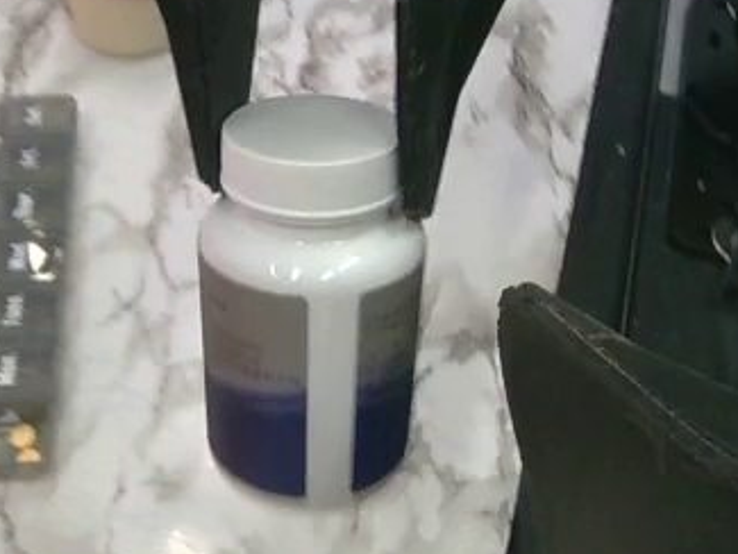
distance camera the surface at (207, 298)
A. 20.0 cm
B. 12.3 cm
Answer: A
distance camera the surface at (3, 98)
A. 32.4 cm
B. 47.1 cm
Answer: B
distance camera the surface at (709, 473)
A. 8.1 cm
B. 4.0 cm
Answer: A
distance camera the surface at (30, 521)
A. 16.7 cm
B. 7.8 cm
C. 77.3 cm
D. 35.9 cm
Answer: D
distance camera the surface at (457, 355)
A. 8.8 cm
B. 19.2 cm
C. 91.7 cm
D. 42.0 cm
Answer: D
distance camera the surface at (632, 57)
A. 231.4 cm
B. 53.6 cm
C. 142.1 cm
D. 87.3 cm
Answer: B
